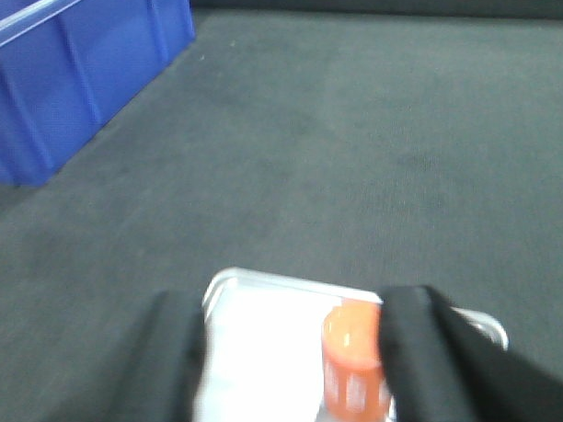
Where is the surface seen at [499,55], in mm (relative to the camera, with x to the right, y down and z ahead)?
(333, -237, 688)

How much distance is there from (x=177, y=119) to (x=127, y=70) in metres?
0.10

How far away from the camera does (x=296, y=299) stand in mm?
382

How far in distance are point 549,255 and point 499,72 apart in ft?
1.16

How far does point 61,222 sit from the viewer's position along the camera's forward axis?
474 mm

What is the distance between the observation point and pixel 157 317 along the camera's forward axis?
0.344ft

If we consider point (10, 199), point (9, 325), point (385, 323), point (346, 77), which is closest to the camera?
point (385, 323)

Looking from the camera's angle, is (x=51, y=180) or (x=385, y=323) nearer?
(x=385, y=323)

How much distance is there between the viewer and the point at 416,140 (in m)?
0.54

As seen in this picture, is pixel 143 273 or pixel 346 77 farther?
pixel 346 77

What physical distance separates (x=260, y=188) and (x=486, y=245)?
23.0 centimetres

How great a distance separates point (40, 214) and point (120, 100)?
8.53 inches

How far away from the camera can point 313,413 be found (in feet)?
1.03

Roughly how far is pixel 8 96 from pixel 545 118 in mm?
603

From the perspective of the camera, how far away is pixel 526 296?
37.2 cm

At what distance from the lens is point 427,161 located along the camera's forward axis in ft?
1.68

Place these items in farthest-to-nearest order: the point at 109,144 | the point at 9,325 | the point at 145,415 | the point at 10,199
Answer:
the point at 109,144
the point at 10,199
the point at 9,325
the point at 145,415

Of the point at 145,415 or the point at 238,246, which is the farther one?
the point at 238,246

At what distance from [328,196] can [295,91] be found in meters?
0.23

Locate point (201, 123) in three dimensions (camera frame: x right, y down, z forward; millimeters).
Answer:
(-105, -116, 602)

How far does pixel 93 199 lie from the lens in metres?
0.50

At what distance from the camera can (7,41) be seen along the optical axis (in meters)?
0.43

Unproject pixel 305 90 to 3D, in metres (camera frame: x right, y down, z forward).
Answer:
(0.035, -0.174, 0.651)
